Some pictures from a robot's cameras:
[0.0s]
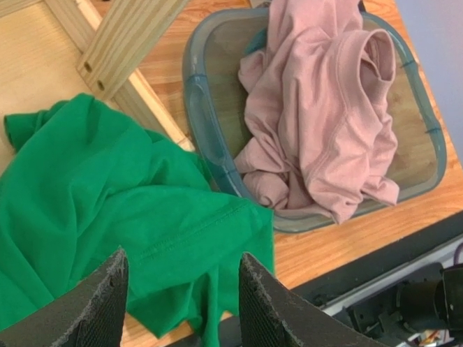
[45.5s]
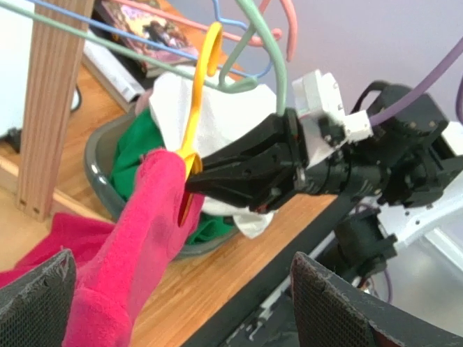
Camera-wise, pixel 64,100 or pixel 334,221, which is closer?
pixel 64,100

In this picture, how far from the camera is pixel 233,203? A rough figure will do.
47 centimetres

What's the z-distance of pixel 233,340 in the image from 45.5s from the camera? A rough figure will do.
63 centimetres

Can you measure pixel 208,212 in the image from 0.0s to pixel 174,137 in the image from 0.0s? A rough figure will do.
10 centimetres

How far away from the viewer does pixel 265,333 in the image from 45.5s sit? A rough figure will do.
66 centimetres

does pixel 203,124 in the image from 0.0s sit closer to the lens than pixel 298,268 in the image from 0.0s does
yes

